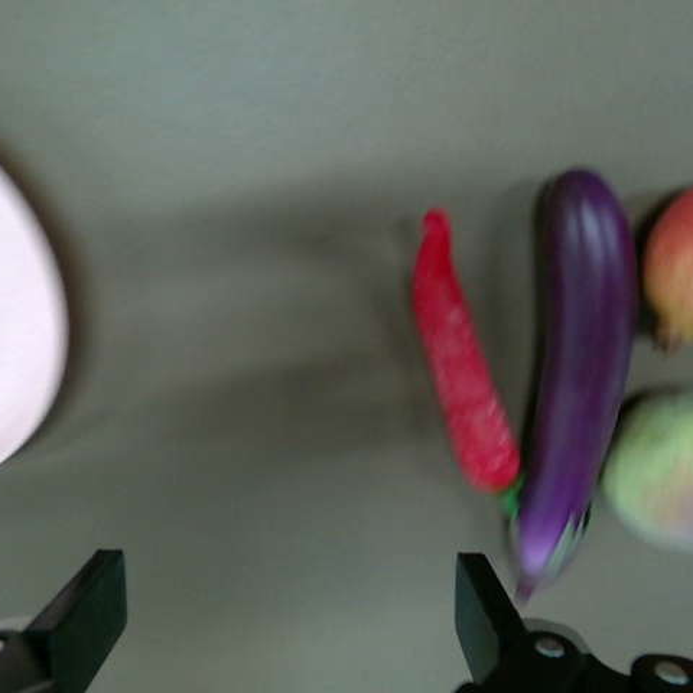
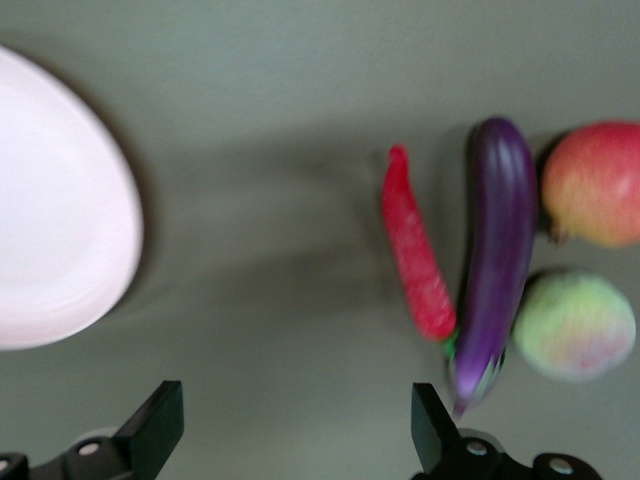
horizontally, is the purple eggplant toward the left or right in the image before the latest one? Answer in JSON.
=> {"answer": "right"}
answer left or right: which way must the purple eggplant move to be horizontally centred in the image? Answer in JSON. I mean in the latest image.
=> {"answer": "left"}
